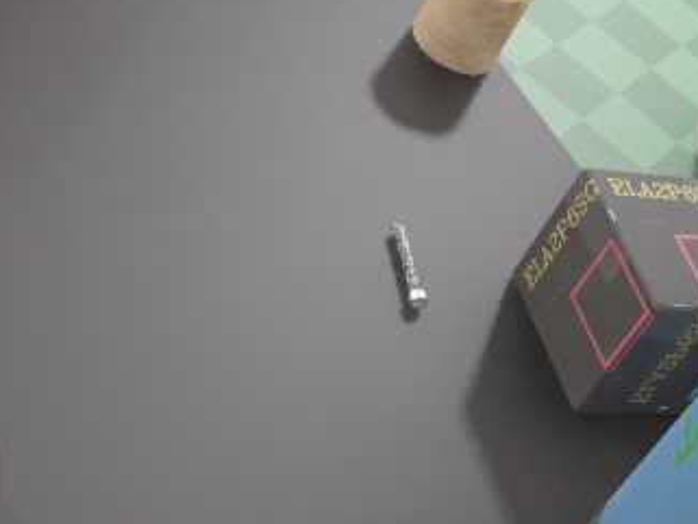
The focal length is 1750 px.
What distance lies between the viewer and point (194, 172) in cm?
44.0

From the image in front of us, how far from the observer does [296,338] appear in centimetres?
41.4

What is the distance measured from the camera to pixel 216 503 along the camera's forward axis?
370mm

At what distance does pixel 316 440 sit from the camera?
394mm
